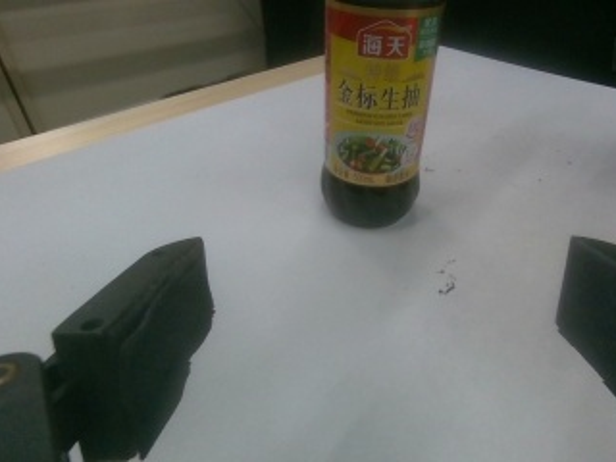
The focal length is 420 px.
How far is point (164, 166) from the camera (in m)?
0.330
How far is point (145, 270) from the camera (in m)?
0.078
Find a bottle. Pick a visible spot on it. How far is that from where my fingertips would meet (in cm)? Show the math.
Where the fingertips would meet: pixel (378, 258), depth ≈ 11.4 cm
Bottle: pixel (378, 124), depth ≈ 22.4 cm
Ahead = object depth - fingertip depth = 22.4 - 11.4 = 11.0 cm
Right of the fingertips ≈ 0.9 cm
Down from the fingertips ≈ -6.5 cm
Straight-line distance = √(ahead² + right² + down²) = √(11.0² + 0.9² + (-6.5)²) = 12.8 cm
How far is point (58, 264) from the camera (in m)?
0.242
